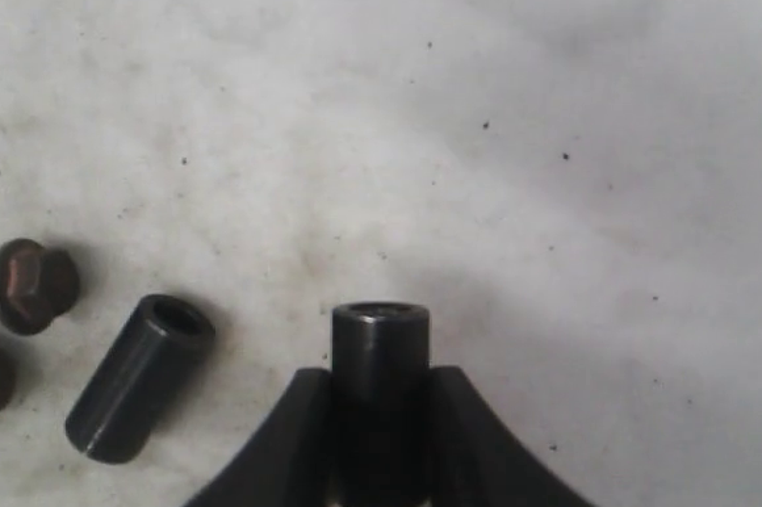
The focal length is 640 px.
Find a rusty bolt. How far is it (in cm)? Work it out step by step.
Position in the image: (28, 286)
Edge pixels: (6, 326), (32, 242)
Span in the image = √((32 − 6)² + (326 − 242)²) = 88 px
Physical span ≈ 1.8 cm
Depth = focal length × physical span / span in the image = 640 × 1.8 / 88 = 13.1 cm
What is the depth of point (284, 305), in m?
0.151
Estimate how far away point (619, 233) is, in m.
0.148
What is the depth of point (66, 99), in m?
0.143
